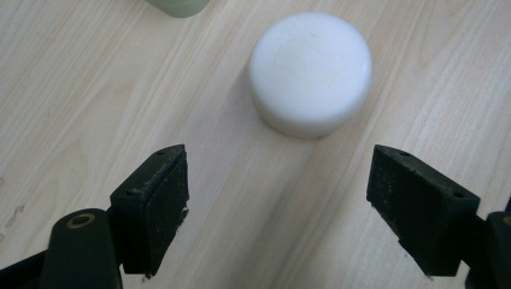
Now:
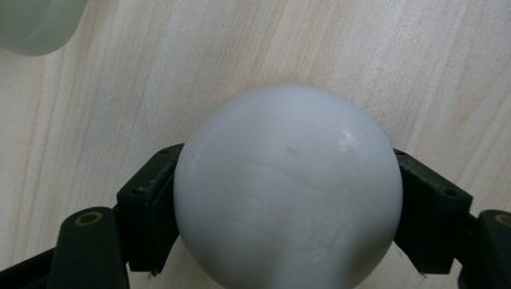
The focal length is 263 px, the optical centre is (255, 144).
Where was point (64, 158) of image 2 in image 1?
[179, 70]
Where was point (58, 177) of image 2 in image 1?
[172, 80]
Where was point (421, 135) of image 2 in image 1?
[398, 72]
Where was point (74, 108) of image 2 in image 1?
[192, 44]
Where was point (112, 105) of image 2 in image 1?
[214, 43]
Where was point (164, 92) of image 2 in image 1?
[245, 38]
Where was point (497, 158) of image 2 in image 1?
[451, 90]
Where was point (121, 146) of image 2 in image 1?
[213, 65]
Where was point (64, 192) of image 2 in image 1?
[173, 89]
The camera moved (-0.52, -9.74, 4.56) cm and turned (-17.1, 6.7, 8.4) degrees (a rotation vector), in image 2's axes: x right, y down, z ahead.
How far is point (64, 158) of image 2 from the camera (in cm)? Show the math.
Same point in image 1: (179, 70)
Lens distortion: small
Without the rotation = (179, 70) rotated by (17.1, -6.7, -8.4) degrees = (112, -14)
Shift in y = -14 - 158 = -172 px
Pixels from centre = -14 - 144 = -158 px
Depth = (focal length × move down - pixels from centre × move ahead) / shift = (263 × (-9.74) - (-158) × 4.56) / (-172) = (-2561.62 - (-720.48)) / (-172) = -1841.14 / (-172) = 10.7 cm
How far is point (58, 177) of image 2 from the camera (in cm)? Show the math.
Same point in image 1: (172, 80)
Lens distortion: small
Without the rotation = (172, 80) rotated by (17.1, -6.7, -8.4) degrees = (107, 0)
Shift in y = 0 - 177 = -177 px
Pixels from centre = 0 - 144 = -144 px
Depth = (focal length × move down - pixels from centre × move ahead) / shift = (263 × (-9.74) - (-144) × 4.56) / (-177) = (-2561.62 - (-656.64)) / (-177) = -1904.98 / (-177) = 10.8 cm
